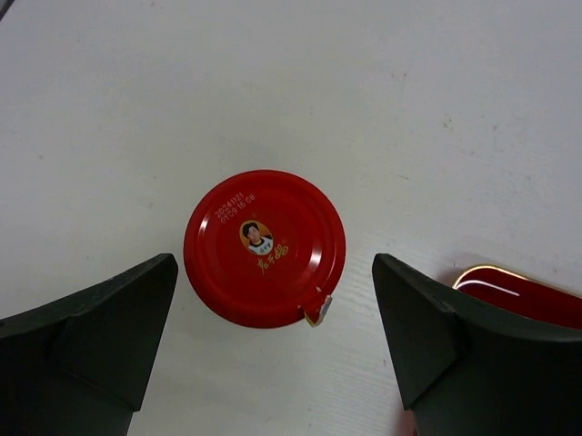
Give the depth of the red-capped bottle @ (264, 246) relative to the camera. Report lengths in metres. approximately 0.14 m
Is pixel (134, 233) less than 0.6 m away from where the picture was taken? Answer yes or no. yes
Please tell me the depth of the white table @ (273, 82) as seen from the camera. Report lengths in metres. approximately 0.32 m
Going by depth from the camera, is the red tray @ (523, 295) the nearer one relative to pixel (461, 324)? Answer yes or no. no
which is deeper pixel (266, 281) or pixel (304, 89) pixel (304, 89)
